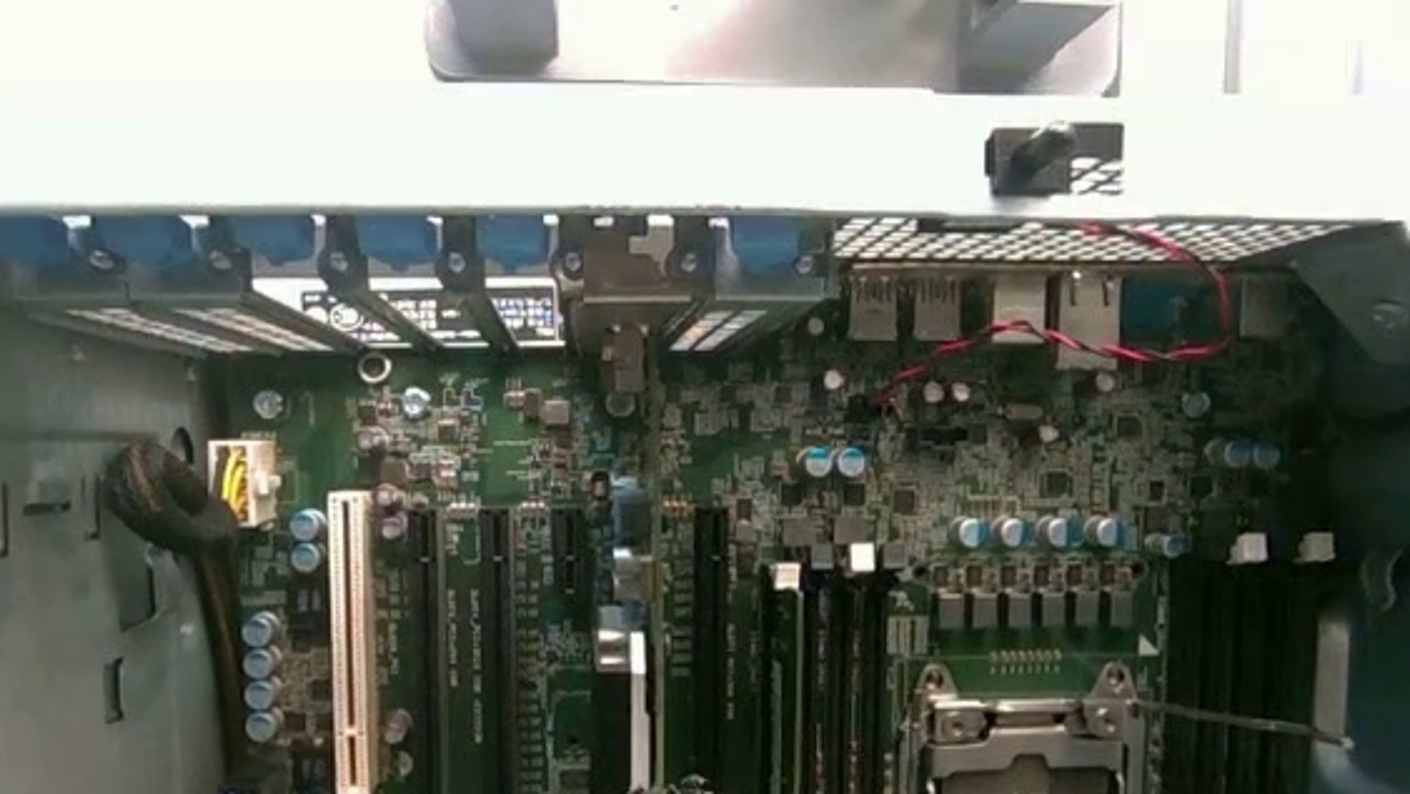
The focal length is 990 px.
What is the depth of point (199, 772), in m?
0.27
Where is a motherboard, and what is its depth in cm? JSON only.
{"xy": [827, 584], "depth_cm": 28.3}
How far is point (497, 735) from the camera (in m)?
0.29
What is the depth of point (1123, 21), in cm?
29.9
